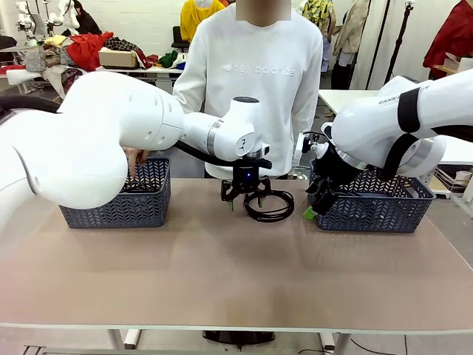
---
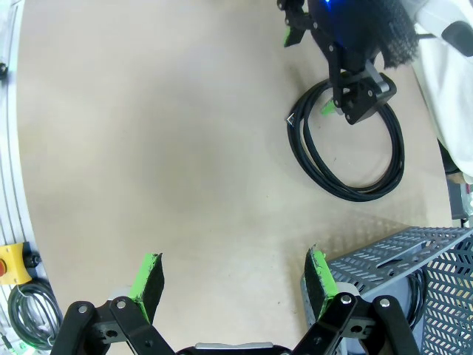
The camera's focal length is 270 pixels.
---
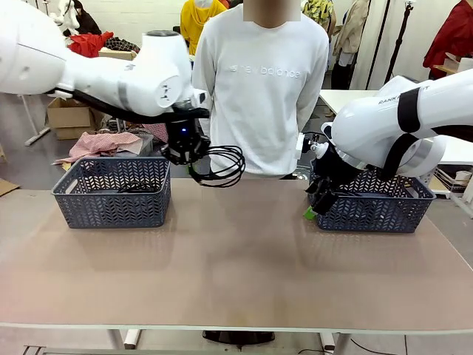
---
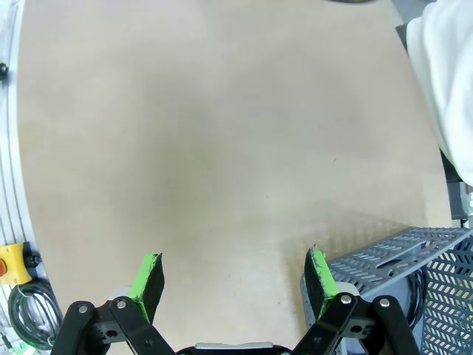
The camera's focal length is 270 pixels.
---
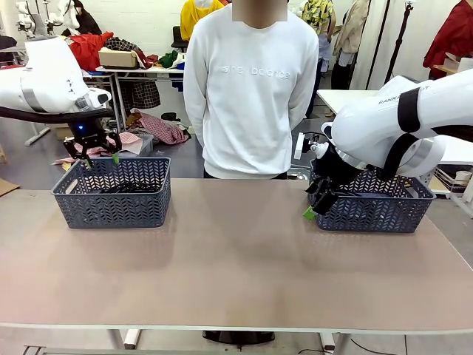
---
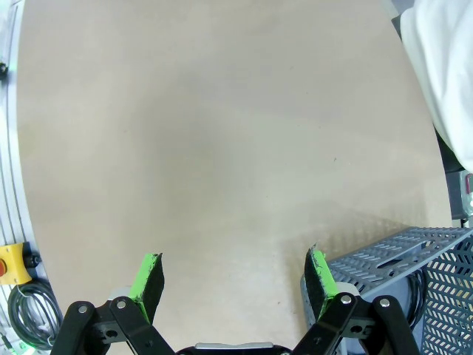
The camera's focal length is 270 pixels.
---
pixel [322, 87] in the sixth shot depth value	31.8cm.
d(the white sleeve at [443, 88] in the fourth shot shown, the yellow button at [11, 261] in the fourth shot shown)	77.0cm.
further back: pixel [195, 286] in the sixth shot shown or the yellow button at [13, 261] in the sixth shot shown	The yellow button at [13, 261] in the sixth shot shown.
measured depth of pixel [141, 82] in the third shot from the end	29.1cm.
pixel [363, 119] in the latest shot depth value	32.3cm.
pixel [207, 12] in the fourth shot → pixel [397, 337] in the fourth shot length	37.7cm.
